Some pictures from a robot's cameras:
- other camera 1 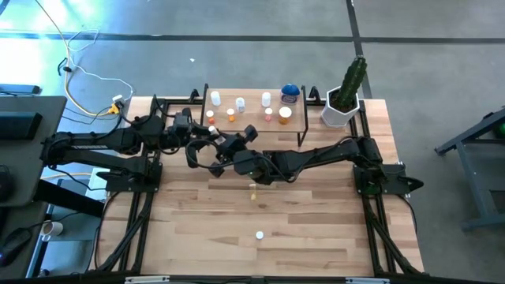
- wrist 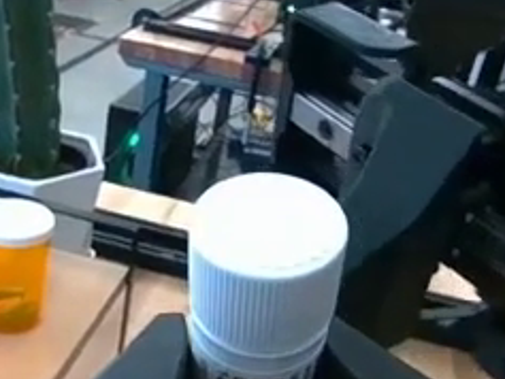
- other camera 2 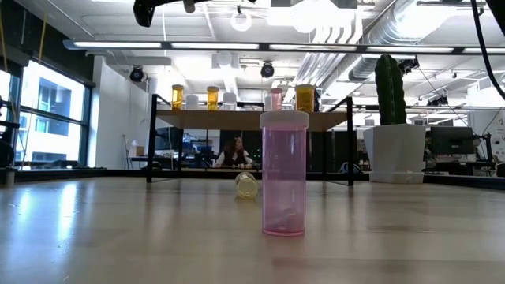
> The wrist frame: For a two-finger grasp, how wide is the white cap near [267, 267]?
Approximately 1.9 centimetres
